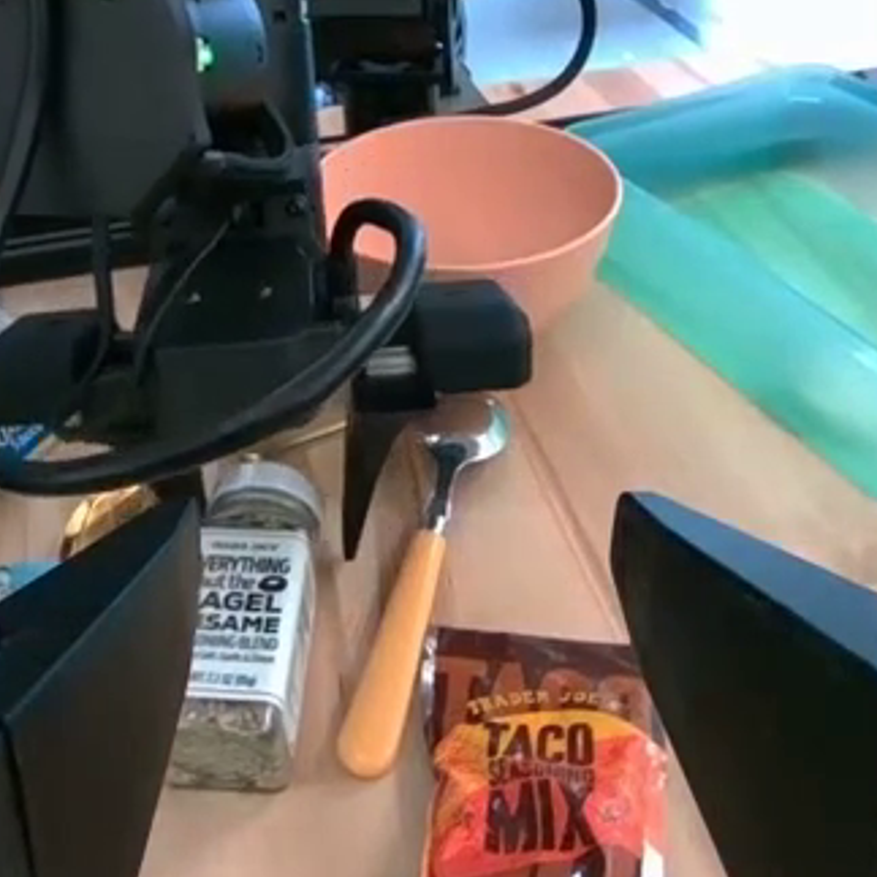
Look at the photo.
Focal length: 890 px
After giving the photo a quarter turn to the left, is the gripper above or below the jar?
Above.
In a list sorted by decreasing x-coordinate, would an object exactly at the image centre come before or after the jar?
Before.
